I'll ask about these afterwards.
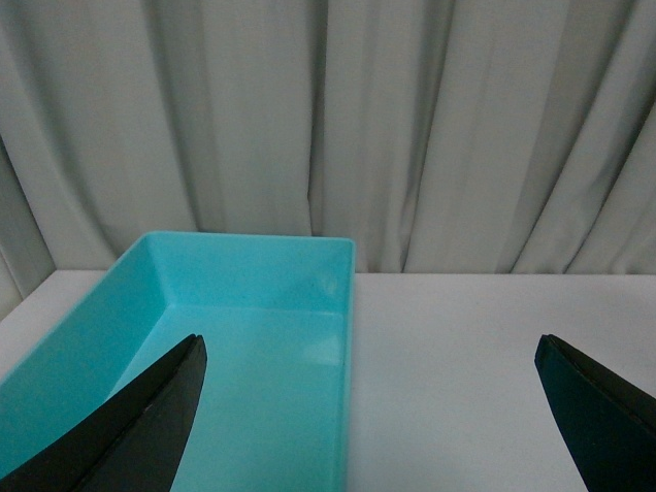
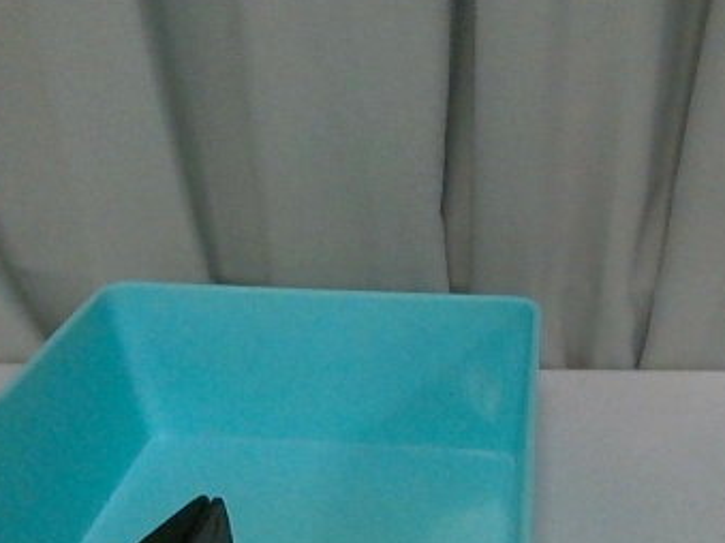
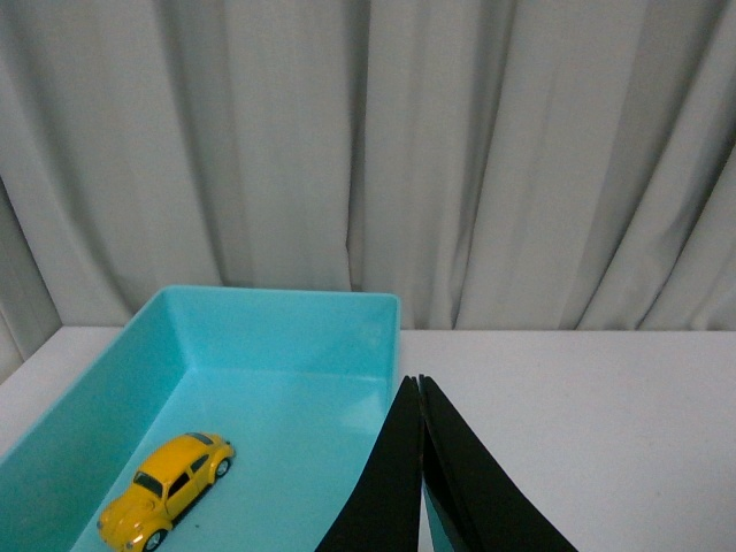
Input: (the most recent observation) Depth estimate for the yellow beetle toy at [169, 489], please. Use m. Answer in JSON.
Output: {"estimate_m": 0.329}
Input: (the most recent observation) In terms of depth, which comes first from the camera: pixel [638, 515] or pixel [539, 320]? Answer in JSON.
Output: {"estimate": "pixel [638, 515]"}
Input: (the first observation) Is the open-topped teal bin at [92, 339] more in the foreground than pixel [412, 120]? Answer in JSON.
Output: {"estimate": true}
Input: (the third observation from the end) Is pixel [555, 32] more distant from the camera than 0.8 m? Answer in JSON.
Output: {"estimate": false}
